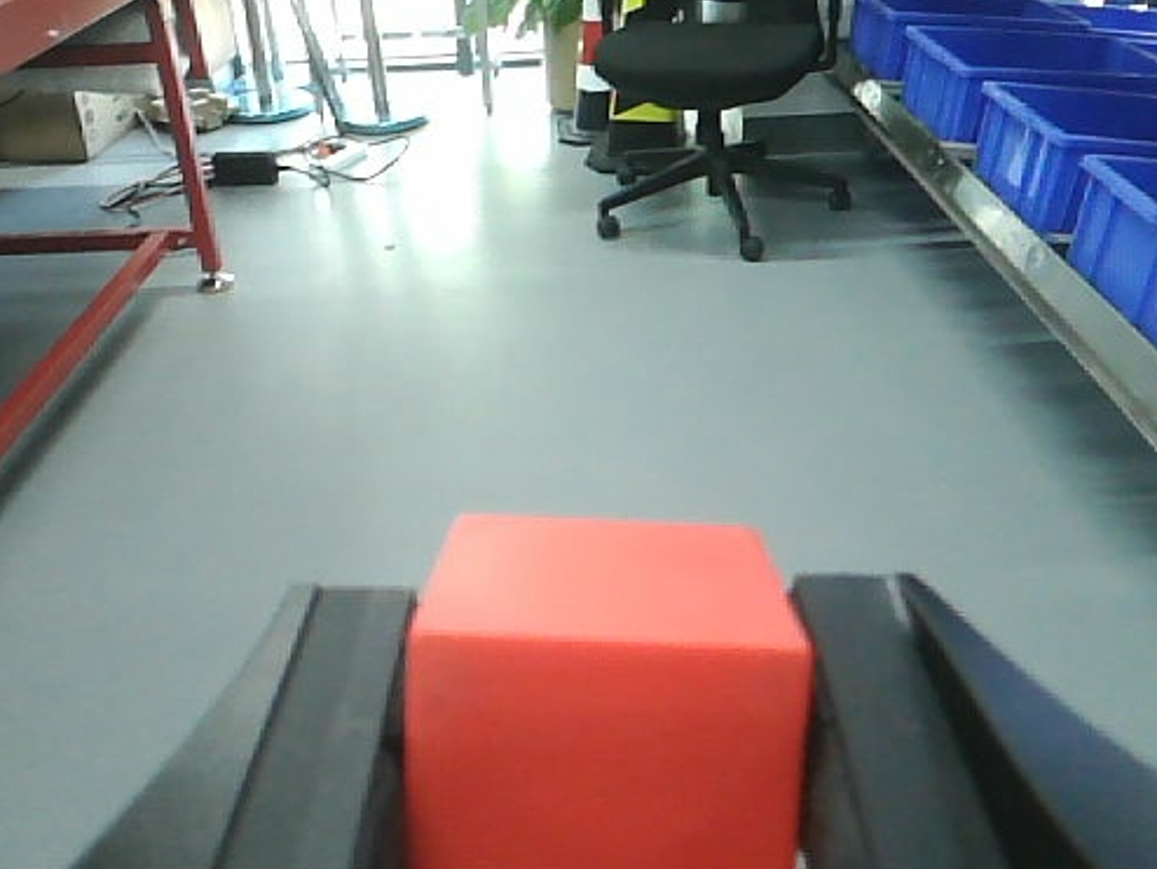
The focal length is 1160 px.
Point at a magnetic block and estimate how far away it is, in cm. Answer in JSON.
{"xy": [614, 671], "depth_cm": 8.9}
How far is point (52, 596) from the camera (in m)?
1.69
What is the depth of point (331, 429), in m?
2.07
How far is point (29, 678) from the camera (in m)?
1.54
